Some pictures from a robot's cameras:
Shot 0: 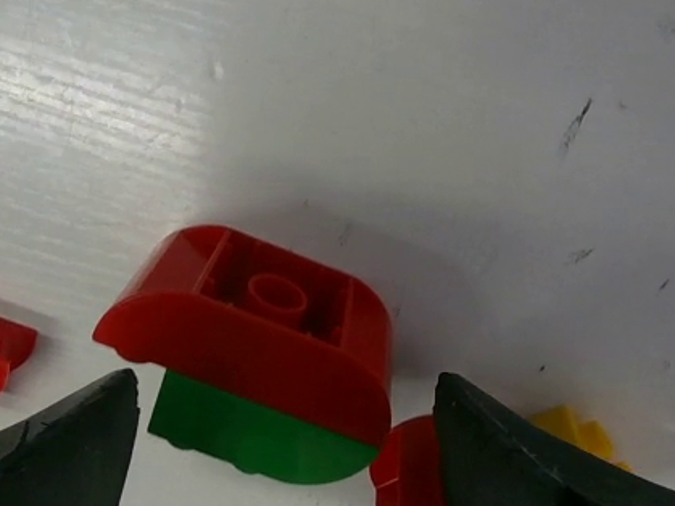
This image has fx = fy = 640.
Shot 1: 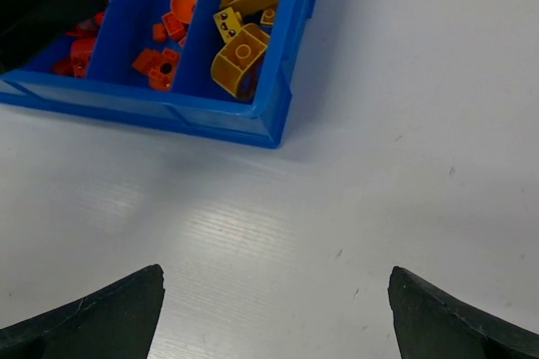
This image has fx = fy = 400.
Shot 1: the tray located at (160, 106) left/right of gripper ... left
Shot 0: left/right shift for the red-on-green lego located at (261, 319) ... left by 3 mm
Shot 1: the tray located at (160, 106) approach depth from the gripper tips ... 203 mm
